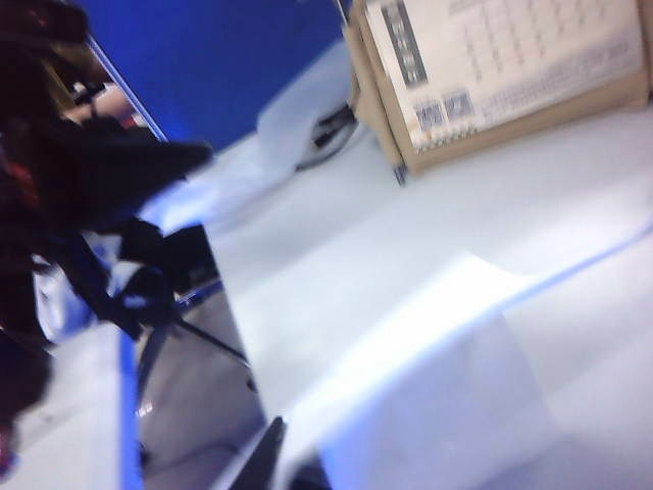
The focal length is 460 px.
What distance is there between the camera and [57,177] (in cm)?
23.4

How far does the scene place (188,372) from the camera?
4.500 feet

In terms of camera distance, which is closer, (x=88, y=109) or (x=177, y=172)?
(x=177, y=172)

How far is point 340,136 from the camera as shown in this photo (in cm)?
46.4

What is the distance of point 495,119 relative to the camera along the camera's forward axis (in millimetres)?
341

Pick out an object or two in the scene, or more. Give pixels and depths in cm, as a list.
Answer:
- tissue (440, 377): 24.3 cm

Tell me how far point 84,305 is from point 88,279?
2.37 inches

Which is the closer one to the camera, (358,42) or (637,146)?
(637,146)

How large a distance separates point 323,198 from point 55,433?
10.49 inches

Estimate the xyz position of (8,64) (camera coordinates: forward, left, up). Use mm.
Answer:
(234, 164, 90)

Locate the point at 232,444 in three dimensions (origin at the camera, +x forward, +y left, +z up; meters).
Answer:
(1.142, 0.245, -0.492)

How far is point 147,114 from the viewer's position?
1.662 feet

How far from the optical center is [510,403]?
0.22 m

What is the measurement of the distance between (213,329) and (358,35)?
118.2 cm

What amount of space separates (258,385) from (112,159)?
155mm

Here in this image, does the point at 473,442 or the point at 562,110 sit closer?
the point at 473,442

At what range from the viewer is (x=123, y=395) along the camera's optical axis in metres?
0.34

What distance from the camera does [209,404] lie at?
1.26m
